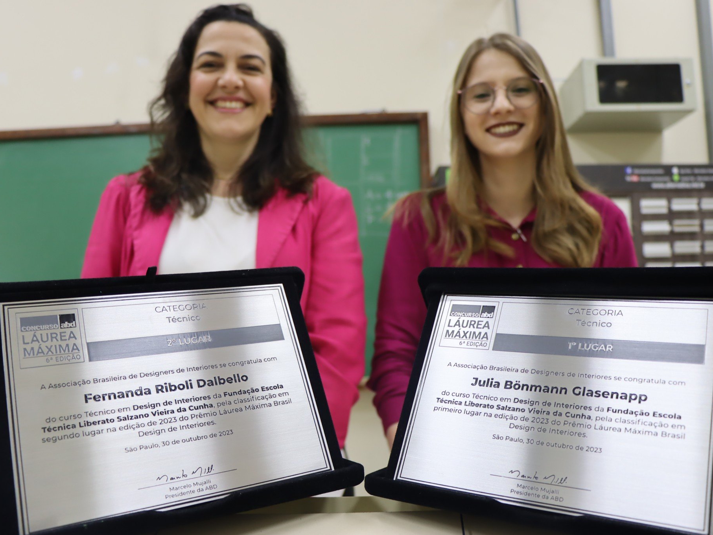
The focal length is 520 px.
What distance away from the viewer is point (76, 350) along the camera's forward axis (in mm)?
471

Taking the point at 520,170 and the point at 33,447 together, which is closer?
the point at 33,447

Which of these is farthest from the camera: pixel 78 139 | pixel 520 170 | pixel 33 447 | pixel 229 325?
pixel 78 139

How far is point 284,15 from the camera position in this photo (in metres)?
2.38

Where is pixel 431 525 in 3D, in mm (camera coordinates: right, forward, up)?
(69, 475, -238)

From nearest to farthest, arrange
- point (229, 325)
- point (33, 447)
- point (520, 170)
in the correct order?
point (33, 447) < point (229, 325) < point (520, 170)

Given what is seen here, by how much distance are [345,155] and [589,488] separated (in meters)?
2.00

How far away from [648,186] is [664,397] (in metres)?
1.90

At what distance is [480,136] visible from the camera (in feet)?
3.89

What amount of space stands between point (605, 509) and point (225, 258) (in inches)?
33.3

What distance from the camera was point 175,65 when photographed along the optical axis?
129 cm

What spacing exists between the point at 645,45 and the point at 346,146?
1471mm

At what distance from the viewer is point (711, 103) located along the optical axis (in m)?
2.32

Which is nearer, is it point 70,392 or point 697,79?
point 70,392

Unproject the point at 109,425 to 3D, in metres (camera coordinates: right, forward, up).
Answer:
(-0.22, 0.45, -0.14)

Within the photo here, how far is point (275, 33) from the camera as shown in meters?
1.32

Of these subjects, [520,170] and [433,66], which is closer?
[520,170]

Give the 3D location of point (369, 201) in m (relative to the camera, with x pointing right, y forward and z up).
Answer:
(0.06, 2.27, 0.29)

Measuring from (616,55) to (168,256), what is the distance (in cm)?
224

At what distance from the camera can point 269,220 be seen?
1.10 meters

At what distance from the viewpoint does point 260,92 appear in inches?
47.1

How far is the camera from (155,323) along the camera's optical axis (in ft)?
1.65

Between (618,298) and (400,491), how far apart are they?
271 millimetres
